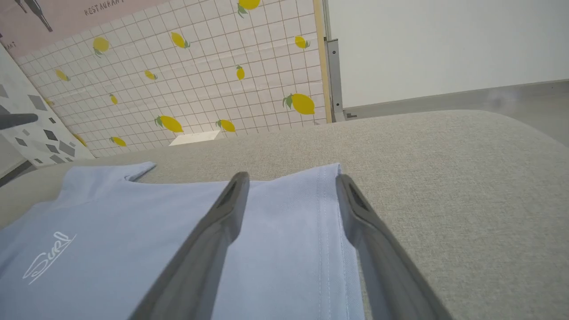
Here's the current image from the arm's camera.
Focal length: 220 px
> Is the point at (299, 149) further back in the scene than the point at (299, 89)? (Y/N)
N.
> Does the point at (298, 107) appear deeper in the image than the hem at (326, 214)? (Y/N)
Y.
> Give me the depth of the point at (498, 146).
Somewhere near 24.4 cm.
> How much more distant from the viewpoint is the point at (496, 101) than the point at (469, 285)?
Around 70.2 cm, I think.
> Give me the depth of the point at (236, 74).
74.2 cm.
> So how far is the point at (498, 146) from the hem at (326, 214)?
It's about 22.2 cm.
